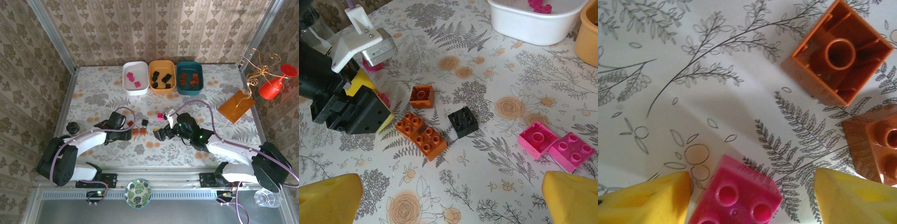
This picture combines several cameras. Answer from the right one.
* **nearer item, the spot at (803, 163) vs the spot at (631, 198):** the spot at (631, 198)
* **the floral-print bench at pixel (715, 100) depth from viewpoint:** 9.4 centimeters
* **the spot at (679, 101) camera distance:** 9.3 centimeters
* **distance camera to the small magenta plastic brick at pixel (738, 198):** 7.5 centimeters
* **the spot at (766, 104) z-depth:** 9.6 centimeters
